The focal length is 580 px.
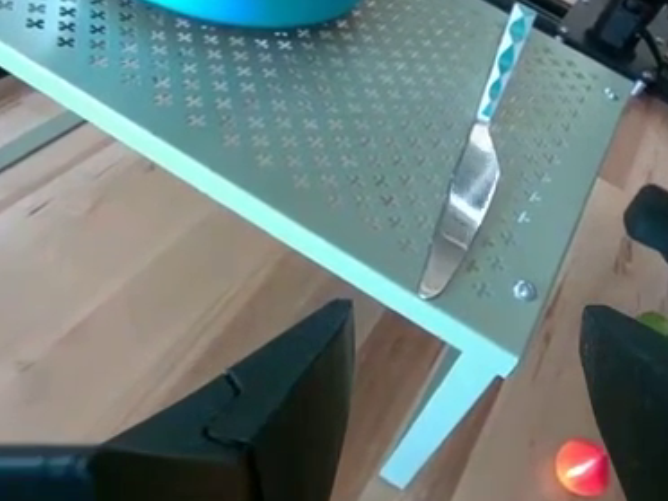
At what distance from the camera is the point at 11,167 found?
39.5 cm

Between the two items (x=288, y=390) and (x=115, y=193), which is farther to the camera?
(x=115, y=193)

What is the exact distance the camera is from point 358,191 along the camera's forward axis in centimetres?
22.6

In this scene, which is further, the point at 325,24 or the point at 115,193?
the point at 115,193

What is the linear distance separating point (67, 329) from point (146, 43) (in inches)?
6.50

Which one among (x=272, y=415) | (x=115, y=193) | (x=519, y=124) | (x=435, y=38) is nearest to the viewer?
(x=272, y=415)

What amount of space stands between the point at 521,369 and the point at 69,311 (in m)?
0.272

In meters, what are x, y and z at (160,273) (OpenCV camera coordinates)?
(-0.102, 0.014, 0.367)

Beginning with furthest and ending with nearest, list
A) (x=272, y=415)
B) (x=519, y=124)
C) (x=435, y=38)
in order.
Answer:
1. (x=435, y=38)
2. (x=519, y=124)
3. (x=272, y=415)

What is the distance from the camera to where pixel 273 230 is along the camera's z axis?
21.8cm

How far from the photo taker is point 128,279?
36.1 centimetres

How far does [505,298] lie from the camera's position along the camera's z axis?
20.7 centimetres

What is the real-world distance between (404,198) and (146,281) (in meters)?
0.195

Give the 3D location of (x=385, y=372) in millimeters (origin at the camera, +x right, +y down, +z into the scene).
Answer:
(32, 73, 352)

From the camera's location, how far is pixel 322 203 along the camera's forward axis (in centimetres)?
21.8

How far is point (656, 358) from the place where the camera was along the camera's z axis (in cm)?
7.6

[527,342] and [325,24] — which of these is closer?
[527,342]

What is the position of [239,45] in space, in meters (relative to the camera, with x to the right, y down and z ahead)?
(-0.042, -0.093, 0.270)

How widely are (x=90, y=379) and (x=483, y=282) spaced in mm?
218

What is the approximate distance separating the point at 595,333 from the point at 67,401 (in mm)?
288

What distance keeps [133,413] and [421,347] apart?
16.6 cm

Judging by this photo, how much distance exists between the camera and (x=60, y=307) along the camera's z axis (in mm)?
342

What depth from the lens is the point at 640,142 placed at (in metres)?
0.564
